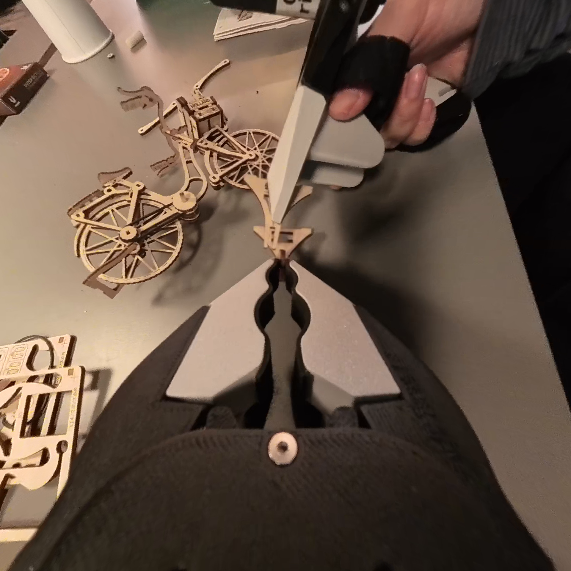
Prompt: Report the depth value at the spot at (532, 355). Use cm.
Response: 12.3 cm or so.

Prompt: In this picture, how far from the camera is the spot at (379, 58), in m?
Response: 0.114 m or so.

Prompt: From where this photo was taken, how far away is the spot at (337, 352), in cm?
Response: It's roughly 7.6 cm from the lens.

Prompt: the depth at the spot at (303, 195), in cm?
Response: 14.4 cm, roughly.

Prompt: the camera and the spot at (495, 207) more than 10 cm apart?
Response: yep

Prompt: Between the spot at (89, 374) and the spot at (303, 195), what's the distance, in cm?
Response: roughly 19.0 cm

